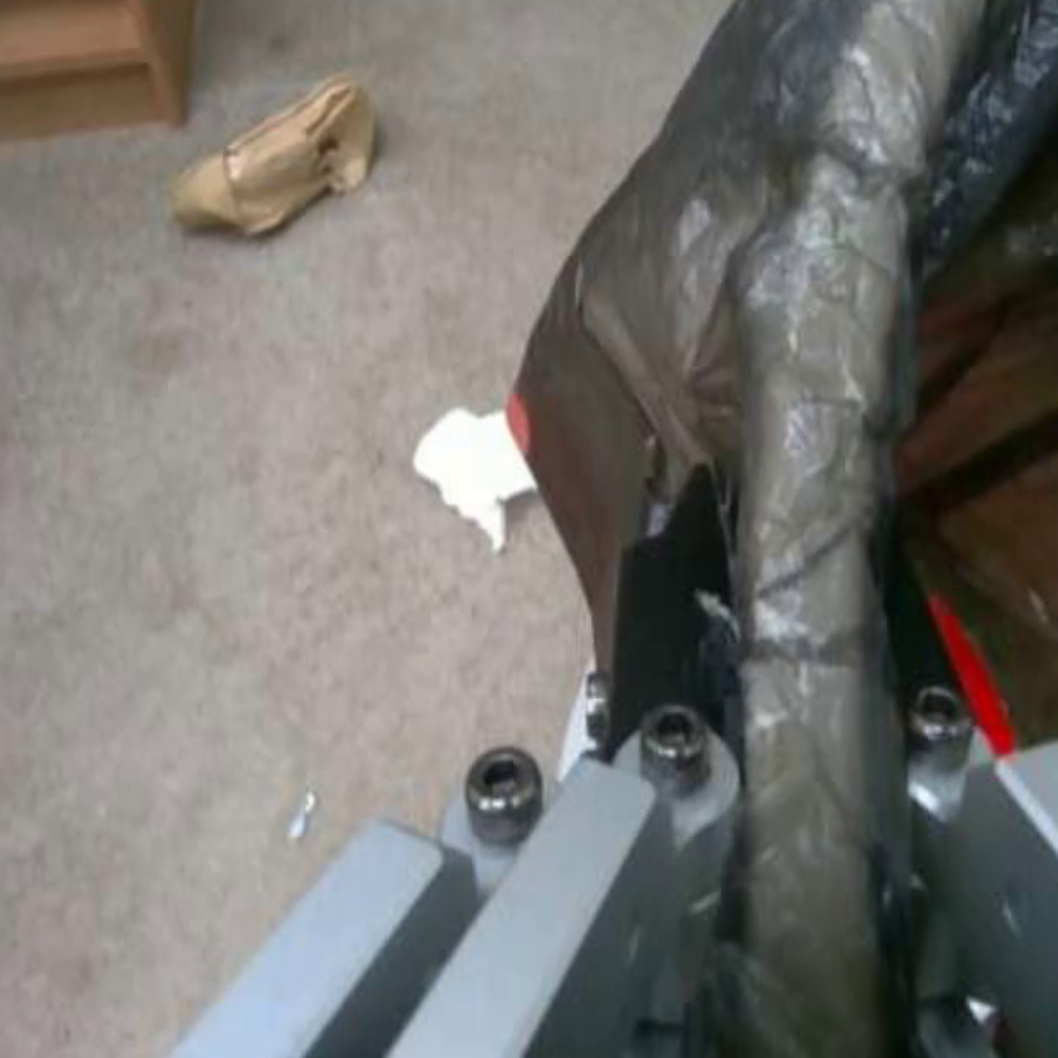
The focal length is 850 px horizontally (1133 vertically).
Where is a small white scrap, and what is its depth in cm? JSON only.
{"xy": [467, 455], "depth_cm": 65.7}
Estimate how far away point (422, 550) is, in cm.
63.6
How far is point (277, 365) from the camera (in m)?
0.719
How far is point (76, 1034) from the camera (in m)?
0.471
